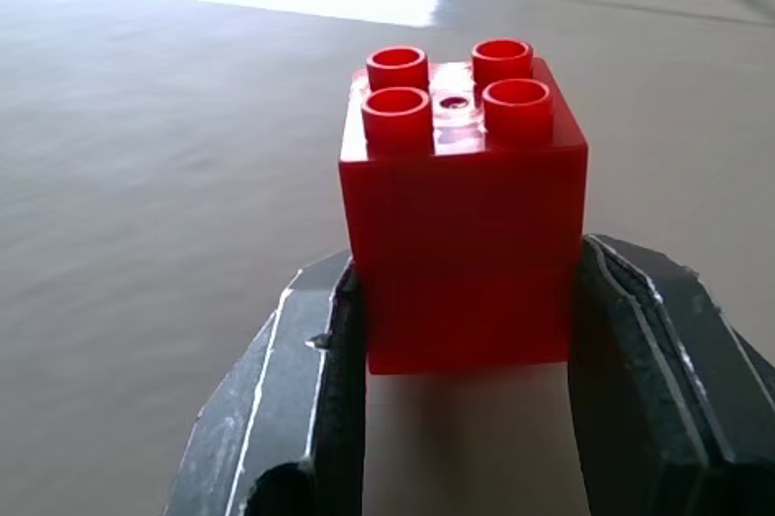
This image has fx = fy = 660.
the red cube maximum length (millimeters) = 47
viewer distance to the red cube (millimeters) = 80
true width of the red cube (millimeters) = 30
